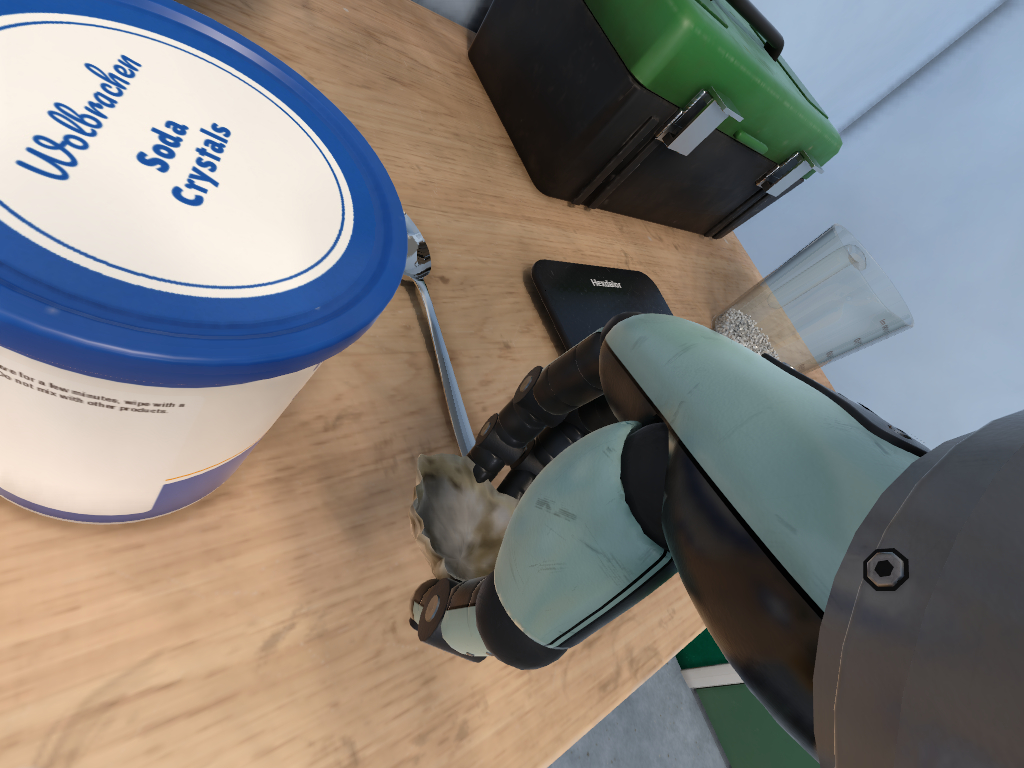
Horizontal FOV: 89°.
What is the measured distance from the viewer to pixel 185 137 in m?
0.12

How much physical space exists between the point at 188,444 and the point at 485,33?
1.715 ft

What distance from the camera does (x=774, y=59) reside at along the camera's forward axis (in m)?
0.58

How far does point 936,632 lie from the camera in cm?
3.9

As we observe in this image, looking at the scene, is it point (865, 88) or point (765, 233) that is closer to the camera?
point (865, 88)

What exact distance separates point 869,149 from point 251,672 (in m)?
1.37

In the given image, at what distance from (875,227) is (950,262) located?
0.15 metres

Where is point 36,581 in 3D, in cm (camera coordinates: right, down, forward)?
(-14.7, 6.1, 16.2)

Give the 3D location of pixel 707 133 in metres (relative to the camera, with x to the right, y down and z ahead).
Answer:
(0.172, -0.221, 0.460)

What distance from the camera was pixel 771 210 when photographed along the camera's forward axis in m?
1.24

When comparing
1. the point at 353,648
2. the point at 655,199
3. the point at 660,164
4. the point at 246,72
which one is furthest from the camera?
the point at 655,199

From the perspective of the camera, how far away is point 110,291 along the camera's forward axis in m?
0.09

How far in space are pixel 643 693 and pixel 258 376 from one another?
1.57 meters

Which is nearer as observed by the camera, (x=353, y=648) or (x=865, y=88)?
(x=353, y=648)

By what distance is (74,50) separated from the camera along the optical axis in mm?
112

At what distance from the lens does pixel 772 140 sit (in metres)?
0.55

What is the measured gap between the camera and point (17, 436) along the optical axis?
0.403 ft

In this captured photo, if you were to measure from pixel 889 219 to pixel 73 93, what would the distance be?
1329mm

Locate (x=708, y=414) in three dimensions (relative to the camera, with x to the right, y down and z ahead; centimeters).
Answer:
(3.0, 0.5, 8.1)

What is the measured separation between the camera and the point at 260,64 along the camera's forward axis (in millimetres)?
146

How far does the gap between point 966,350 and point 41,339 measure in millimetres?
1325

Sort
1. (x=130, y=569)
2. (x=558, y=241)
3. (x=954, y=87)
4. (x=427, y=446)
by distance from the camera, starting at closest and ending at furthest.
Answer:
(x=130, y=569) → (x=427, y=446) → (x=558, y=241) → (x=954, y=87)

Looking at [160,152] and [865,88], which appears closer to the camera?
[160,152]
